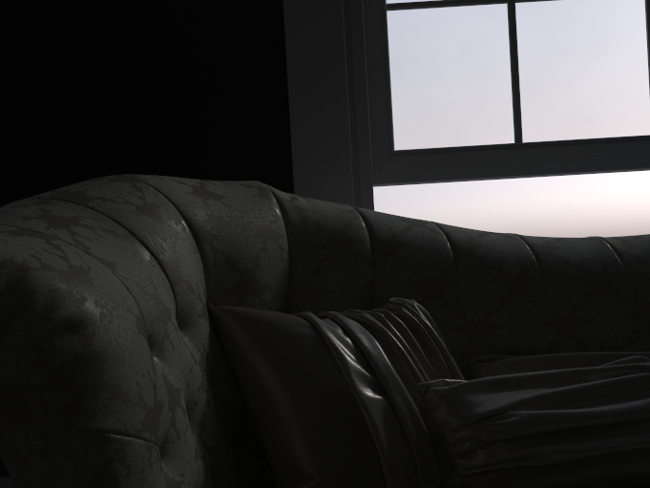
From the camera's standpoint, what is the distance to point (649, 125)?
2691 mm

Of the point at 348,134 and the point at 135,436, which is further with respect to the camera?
the point at 348,134

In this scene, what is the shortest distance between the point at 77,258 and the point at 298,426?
0.53 meters

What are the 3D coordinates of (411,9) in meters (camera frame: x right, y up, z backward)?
(0.27, 0.73, -2.71)

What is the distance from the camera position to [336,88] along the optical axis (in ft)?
8.48

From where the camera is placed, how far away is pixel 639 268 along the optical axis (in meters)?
2.05

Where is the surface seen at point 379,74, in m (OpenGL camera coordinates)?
(0.17, 0.52, -2.67)

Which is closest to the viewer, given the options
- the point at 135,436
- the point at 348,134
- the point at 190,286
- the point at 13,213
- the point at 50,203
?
the point at 135,436

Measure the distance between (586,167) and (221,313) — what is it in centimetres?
147

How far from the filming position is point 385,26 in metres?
2.68

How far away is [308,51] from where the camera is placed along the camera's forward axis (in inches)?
102

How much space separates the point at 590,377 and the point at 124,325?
36.8 inches

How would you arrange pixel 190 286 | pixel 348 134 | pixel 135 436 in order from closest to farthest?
pixel 135 436 → pixel 190 286 → pixel 348 134

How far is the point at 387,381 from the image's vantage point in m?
1.58

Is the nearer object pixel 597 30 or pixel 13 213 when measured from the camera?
pixel 13 213

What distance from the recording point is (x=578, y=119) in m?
2.69

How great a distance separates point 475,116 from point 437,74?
177 millimetres

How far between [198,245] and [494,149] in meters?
1.28

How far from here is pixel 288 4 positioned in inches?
102

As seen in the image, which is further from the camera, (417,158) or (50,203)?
(417,158)

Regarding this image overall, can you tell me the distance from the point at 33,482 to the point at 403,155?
184 cm

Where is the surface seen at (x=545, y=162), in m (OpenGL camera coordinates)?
(0.68, 0.25, -2.66)

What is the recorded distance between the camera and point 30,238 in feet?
3.92
